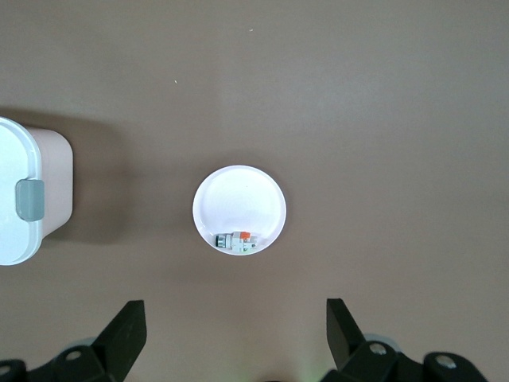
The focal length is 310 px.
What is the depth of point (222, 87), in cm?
57.9
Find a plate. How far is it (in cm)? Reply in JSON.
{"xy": [238, 195], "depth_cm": 61.7}
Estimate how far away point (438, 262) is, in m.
0.641
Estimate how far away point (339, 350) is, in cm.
12.6
